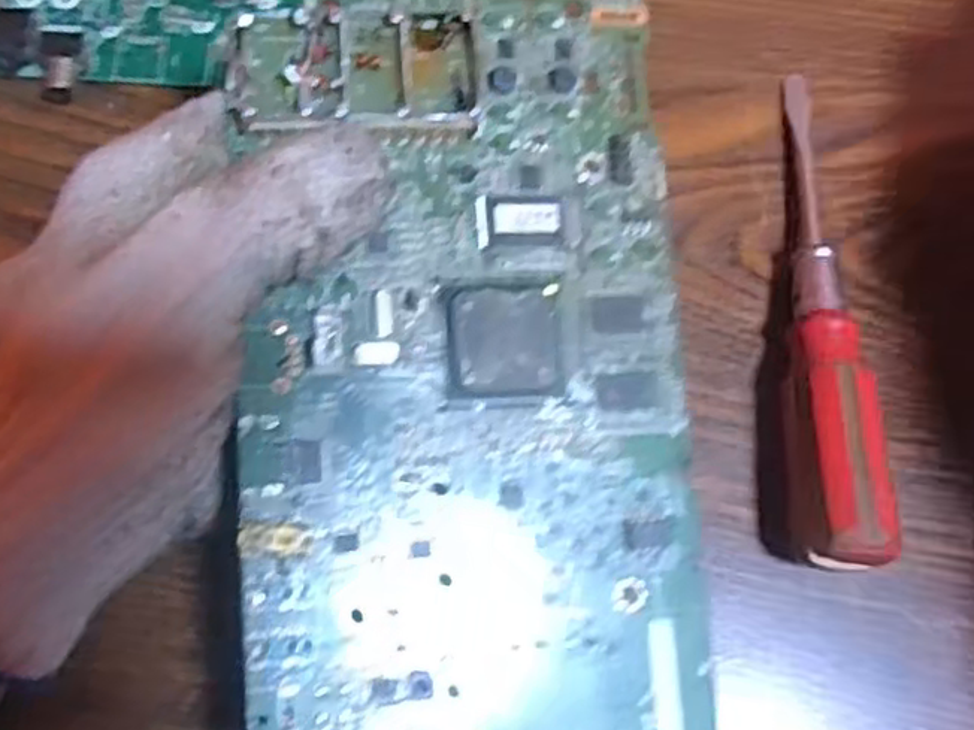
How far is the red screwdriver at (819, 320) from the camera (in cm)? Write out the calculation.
Edges: (782, 79), (854, 569)
Real size parallel to the image plane ≈ 13.1 cm
Size in the image = √((854 − 782)² + (569 − 79)²) = 495 px
Focal length ≈ 980 px
Distance = focal length × real size ÷ size in the image = 980 × 13.1 ÷ 495 = 25.9 cm
